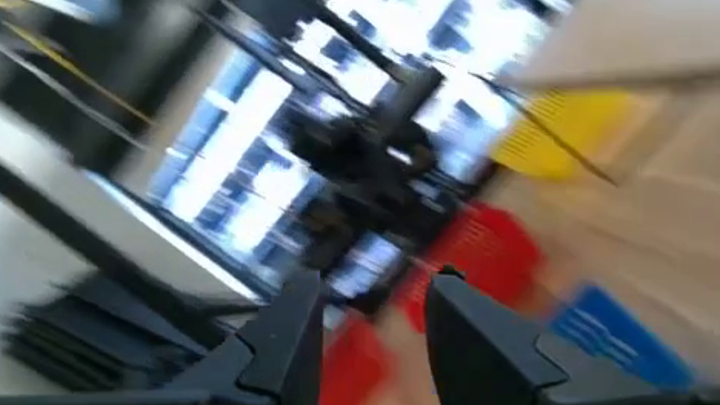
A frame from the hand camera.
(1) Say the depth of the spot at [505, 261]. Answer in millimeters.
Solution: 510 mm.
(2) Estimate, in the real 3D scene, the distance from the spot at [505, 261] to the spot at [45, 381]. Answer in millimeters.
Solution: 2580 mm.
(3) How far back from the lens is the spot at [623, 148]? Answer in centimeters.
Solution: 52.7 cm.
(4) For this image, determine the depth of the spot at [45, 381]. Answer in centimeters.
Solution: 230.3 cm.
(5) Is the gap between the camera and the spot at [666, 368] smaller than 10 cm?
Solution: No.
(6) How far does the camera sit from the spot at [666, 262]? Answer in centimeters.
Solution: 37.6 cm.
